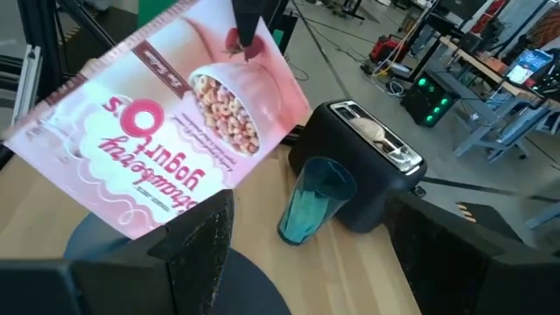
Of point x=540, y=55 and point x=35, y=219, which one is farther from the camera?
point x=540, y=55
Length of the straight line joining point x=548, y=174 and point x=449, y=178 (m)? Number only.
2.20
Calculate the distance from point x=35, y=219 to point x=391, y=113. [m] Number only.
3.42
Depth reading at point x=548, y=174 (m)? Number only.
3.74
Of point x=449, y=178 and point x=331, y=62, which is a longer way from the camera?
point x=331, y=62
